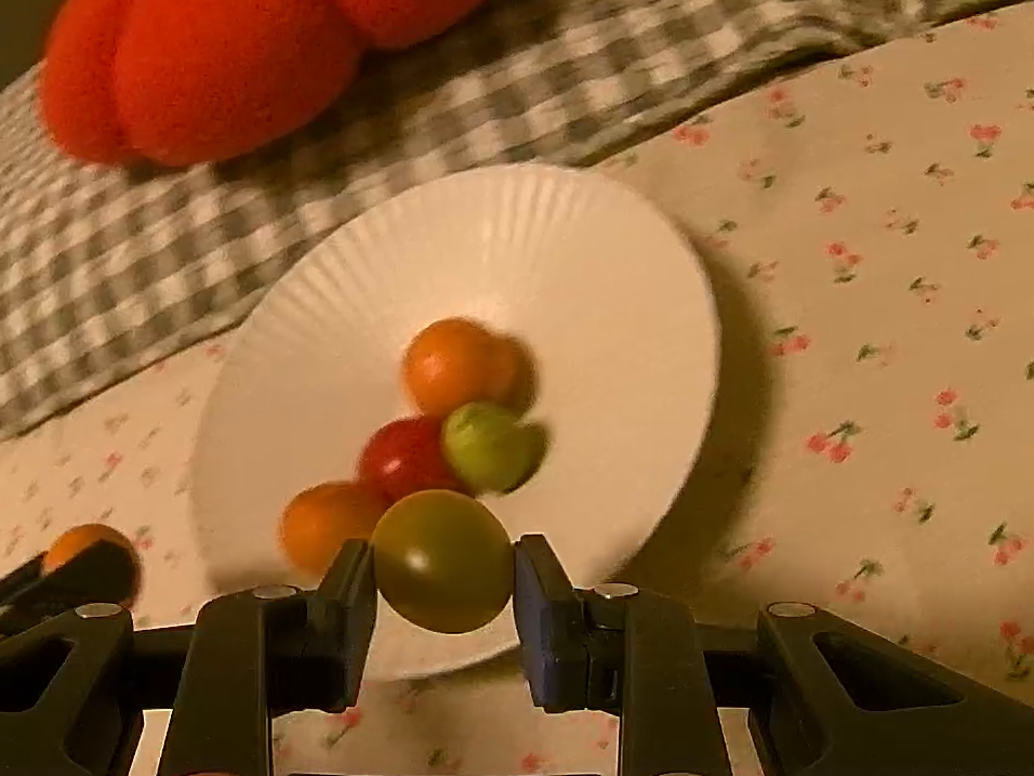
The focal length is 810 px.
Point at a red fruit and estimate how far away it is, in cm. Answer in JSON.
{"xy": [400, 462], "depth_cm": 28.5}
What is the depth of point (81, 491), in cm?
42.2
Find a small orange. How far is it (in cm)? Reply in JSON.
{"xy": [340, 511], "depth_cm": 26.7}
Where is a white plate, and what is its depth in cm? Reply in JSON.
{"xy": [556, 257], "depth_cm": 31.6}
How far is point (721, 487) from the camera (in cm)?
25.8
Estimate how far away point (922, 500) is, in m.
0.22
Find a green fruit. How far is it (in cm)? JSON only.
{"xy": [490, 447], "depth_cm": 27.4}
